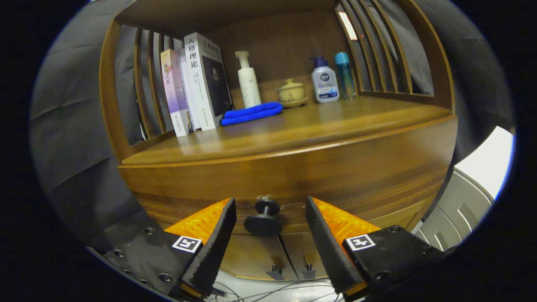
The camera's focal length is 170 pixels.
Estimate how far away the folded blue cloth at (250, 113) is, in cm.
36.4
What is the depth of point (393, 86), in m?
0.27
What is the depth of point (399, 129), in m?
0.14
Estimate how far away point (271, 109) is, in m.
0.34
